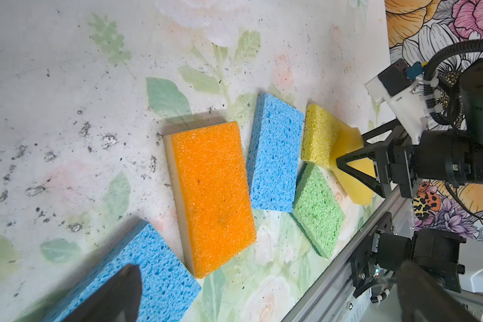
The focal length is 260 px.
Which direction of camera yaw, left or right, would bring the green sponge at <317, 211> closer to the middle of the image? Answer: right
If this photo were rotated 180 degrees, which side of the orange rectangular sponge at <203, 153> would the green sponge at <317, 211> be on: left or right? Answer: left
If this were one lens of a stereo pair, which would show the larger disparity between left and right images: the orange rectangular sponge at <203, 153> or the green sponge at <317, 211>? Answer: the orange rectangular sponge
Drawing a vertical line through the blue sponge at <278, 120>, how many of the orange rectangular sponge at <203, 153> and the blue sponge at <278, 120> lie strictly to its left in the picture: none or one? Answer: one
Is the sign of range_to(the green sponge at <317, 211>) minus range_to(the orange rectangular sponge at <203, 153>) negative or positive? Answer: positive
